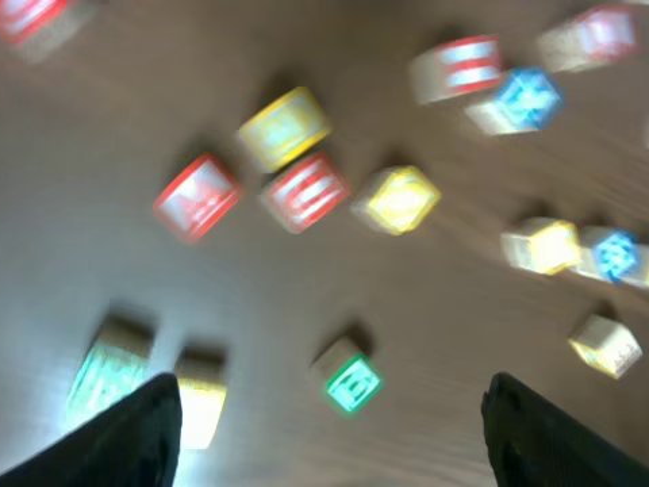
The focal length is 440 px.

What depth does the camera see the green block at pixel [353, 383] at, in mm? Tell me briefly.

Approximately 276 mm.

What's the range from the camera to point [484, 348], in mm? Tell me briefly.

I'd estimate 334 mm.

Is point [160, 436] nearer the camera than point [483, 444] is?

Yes

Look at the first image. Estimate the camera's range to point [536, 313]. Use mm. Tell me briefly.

Approximately 344 mm.

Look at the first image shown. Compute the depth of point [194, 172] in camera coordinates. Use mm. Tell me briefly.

I'd estimate 232 mm.

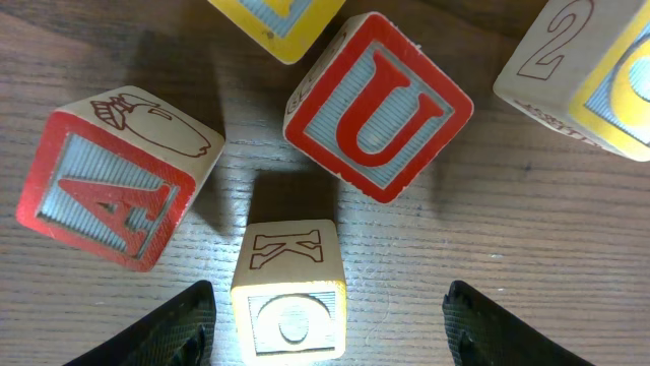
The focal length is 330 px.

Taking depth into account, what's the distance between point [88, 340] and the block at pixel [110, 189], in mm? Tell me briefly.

That's roughly 94 mm.

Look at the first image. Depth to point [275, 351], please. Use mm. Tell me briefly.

That's 288 mm.

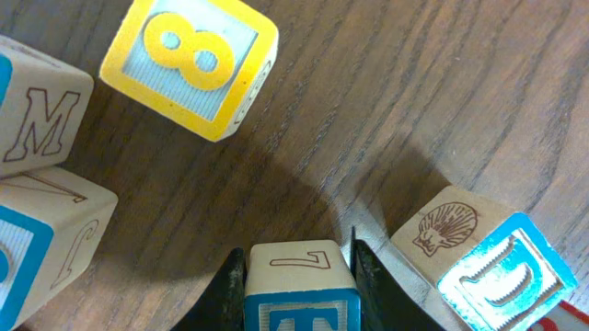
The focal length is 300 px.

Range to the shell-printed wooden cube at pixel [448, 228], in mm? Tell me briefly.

Close to 88 mm.

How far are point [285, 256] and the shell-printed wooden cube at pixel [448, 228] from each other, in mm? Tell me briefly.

Around 49 mm.

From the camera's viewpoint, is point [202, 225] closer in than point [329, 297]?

No

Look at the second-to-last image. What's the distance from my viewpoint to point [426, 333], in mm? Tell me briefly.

Approximately 138 mm.

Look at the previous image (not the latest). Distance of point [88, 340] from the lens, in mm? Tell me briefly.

I'd estimate 125 mm.

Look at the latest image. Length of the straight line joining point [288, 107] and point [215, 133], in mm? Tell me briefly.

approx 36 mm

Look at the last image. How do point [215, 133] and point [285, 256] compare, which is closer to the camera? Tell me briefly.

Point [215, 133] is in front.

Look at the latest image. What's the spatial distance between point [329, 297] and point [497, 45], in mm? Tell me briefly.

About 99 mm, straight-line.

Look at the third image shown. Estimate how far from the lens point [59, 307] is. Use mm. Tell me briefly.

The camera is 103 mm from point [59, 307].

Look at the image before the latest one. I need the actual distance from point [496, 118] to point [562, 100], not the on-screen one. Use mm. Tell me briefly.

Roughly 30 mm in a straight line.

